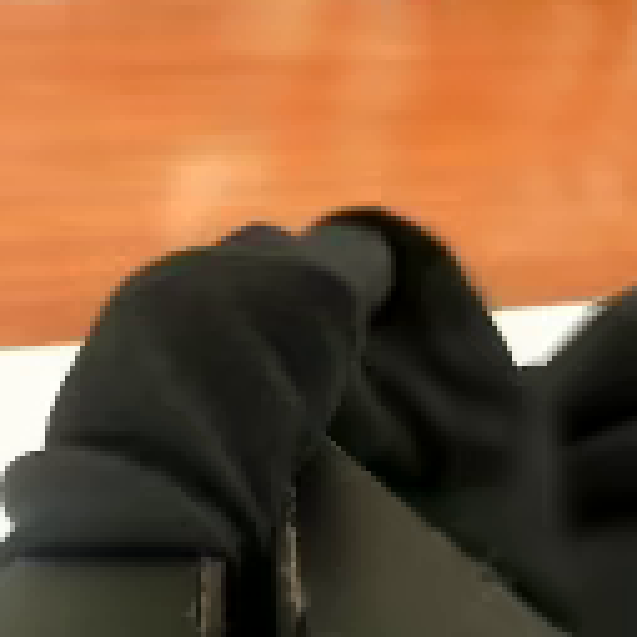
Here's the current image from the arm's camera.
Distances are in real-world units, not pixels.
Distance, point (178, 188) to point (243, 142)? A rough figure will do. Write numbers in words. nine centimetres
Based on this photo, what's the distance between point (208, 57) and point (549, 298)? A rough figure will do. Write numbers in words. forty-one centimetres
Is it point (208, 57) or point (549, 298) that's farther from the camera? point (208, 57)
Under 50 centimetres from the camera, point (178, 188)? no
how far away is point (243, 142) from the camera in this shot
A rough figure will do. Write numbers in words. one hundred nine centimetres
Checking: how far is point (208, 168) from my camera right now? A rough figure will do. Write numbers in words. one hundred five centimetres
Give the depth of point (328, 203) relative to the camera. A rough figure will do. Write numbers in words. one hundred five centimetres
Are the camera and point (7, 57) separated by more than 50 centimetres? yes
